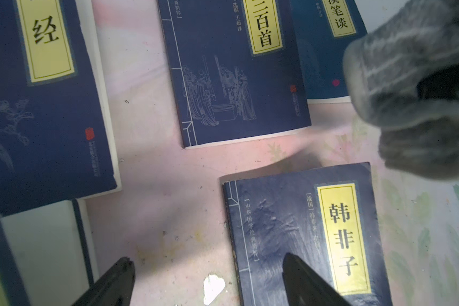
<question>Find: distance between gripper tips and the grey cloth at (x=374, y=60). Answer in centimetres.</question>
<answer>It's 12.8 centimetres.</answer>
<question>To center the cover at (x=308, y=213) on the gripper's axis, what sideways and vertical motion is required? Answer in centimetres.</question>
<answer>Shift 8.6 centimetres right and 2.3 centimetres down.</answer>
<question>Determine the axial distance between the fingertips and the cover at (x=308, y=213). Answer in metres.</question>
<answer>The cover at (x=308, y=213): 0.055 metres.</answer>
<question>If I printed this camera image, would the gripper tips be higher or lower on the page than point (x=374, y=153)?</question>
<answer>In the camera image, the gripper tips appear lower than point (x=374, y=153).</answer>
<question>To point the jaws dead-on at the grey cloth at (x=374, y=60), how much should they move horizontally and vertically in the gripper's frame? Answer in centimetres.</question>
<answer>Move 8.5 centimetres right and 8.7 centimetres up.</answer>
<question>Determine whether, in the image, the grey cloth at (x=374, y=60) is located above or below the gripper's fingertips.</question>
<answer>In the image, the grey cloth at (x=374, y=60) is above the gripper's fingertips.</answer>
